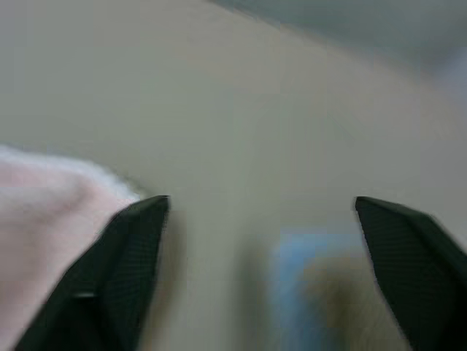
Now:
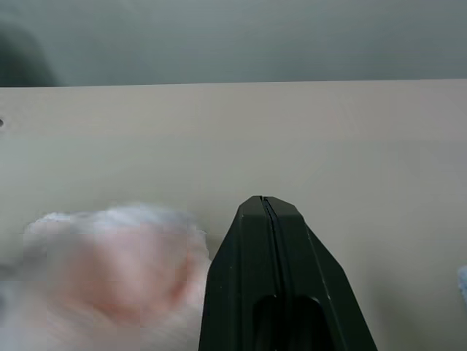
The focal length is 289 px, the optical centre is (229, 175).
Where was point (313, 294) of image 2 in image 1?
on the gripper
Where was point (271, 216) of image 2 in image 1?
on the gripper
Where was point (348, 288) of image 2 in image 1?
on the gripper
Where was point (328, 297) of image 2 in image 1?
on the gripper
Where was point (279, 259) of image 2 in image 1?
on the gripper
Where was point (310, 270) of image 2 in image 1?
on the gripper
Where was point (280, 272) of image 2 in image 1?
on the gripper
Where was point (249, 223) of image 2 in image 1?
on the gripper
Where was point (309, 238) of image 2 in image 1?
on the gripper
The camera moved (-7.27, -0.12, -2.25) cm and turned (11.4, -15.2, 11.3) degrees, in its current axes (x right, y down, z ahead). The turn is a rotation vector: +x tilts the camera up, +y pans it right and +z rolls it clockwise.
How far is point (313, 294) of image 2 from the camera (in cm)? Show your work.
Same point in image 1: it moves with the camera, so can't triangulate
Estimated depth: about 5.8 cm
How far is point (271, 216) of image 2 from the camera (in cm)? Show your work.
Same point in image 1: it moves with the camera, so can't triangulate
Estimated depth: about 7.6 cm
